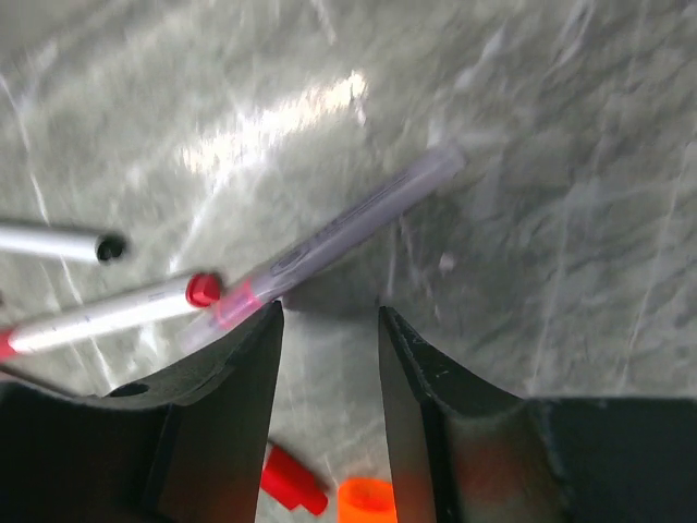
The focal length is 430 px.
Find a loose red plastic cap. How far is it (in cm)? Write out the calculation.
Pixel: (294, 479)
Opposite edges: (277, 501), (305, 466)
Apparent span = √((305 - 277)² + (501 - 466)²) = 45 px
Real span ≈ 1.8 cm
Distance from the camera = focal length · real span / apparent span = 430 · 1.8 / 45 = 17.2 cm
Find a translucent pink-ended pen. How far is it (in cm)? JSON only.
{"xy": [349, 229], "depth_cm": 14.3}
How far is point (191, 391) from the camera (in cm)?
7.5
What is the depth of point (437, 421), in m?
0.058
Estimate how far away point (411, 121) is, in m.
0.128
